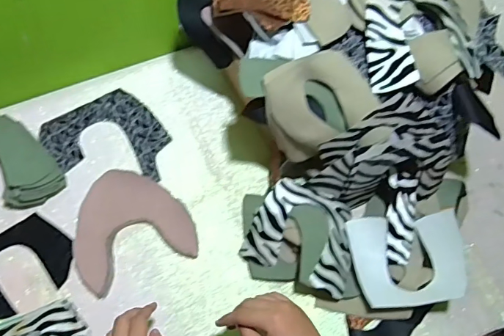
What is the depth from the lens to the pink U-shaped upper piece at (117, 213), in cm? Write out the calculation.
Edge pixels: (106, 171), (106, 295)
True size parallel to the image plane ≈ 17.5 cm
Size in pixels = 295 - 171 = 124 px
Focal length ≈ 430 px
Distance = focal length × true size / size in pixels = 430 × 17.5 / 124 = 60.7 cm
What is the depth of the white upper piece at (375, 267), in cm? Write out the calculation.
Edge pixels: (351, 259), (464, 259)
True size parallel to the image plane ≈ 14.8 cm
Size in pixels = 464 - 351 = 113 px
Distance = focal length × true size / size in pixels = 430 × 14.8 / 113 = 56.3 cm
